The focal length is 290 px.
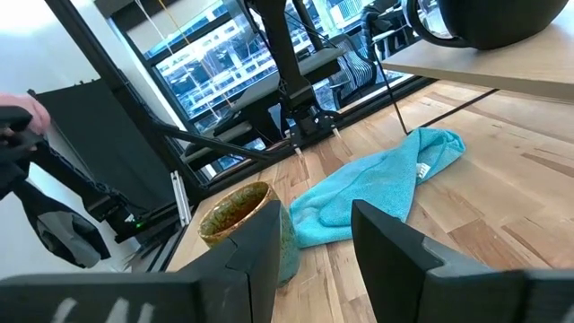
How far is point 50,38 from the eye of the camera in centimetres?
309.2

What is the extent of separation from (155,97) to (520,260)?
3890 mm

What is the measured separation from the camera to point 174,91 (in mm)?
3528

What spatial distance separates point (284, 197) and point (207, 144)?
0.325m

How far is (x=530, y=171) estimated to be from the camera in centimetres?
33.1

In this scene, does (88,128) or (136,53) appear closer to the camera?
(88,128)

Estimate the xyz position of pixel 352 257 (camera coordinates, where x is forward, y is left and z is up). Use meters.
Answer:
(0.351, -0.074, -0.116)

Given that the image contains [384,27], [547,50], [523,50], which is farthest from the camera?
[384,27]

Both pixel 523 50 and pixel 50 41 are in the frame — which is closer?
pixel 523 50

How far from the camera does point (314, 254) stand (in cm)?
39.1

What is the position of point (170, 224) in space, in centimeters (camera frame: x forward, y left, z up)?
(87.9, 36.9, -19.1)

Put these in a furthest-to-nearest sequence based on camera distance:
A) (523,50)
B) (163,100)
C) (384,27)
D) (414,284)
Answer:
1. (163,100)
2. (384,27)
3. (523,50)
4. (414,284)

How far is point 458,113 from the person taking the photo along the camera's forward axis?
532mm

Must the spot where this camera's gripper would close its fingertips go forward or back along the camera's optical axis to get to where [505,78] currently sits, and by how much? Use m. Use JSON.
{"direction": "forward", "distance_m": 0.116}

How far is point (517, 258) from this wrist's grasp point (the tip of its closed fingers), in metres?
0.252

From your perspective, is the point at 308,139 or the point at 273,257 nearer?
the point at 273,257

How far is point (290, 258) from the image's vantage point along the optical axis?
35.5 cm

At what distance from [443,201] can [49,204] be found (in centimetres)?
270.5

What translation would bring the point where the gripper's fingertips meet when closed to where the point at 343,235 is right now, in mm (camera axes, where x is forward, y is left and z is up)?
(274, -58, -79)

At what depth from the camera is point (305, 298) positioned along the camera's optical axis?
1.093 feet

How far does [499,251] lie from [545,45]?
0.604ft

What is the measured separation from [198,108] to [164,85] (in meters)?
0.476

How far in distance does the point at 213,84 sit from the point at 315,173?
322.9 cm

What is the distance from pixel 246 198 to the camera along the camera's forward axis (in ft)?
1.307

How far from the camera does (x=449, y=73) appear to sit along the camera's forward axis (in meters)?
0.300

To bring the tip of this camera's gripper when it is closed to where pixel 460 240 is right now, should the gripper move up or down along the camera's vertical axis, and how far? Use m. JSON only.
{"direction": "down", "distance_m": 0.063}

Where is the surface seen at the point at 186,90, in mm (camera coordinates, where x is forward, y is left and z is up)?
(3527, 1293, 872)
